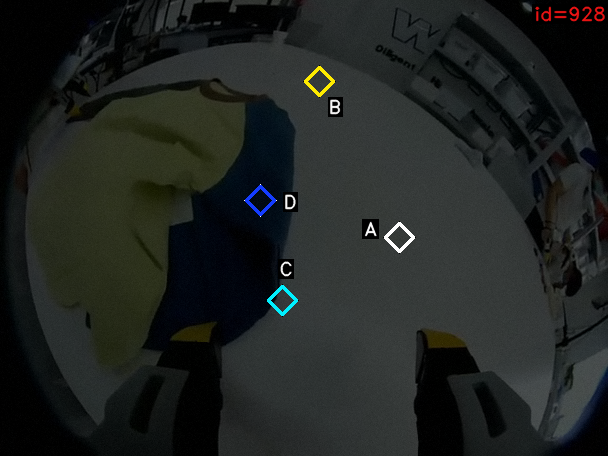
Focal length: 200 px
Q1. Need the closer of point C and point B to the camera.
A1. Point C.

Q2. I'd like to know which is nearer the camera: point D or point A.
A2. Point D.

